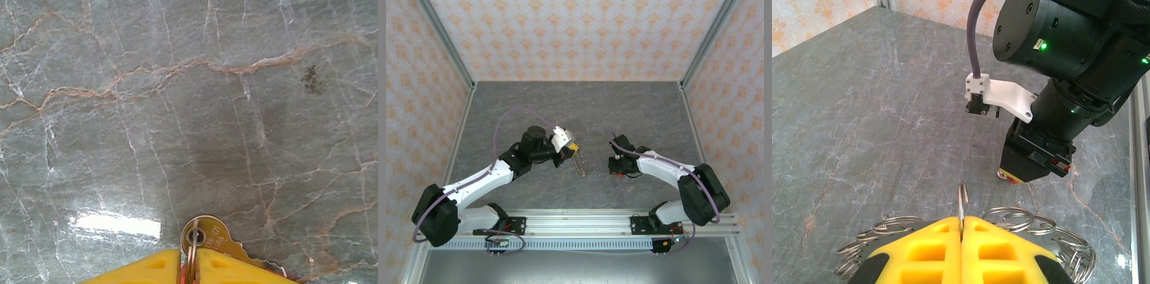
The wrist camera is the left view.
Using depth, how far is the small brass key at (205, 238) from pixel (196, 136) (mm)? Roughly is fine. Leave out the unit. 37
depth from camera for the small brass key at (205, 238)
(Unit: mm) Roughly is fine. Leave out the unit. 104
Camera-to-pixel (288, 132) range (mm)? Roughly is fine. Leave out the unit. 95
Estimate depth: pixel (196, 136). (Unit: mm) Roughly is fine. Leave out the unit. 100
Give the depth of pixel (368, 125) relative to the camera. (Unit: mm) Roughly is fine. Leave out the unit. 91
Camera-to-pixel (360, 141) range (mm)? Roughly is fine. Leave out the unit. 91
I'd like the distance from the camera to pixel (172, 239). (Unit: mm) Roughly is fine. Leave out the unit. 107
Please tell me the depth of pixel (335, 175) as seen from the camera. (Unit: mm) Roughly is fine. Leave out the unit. 94
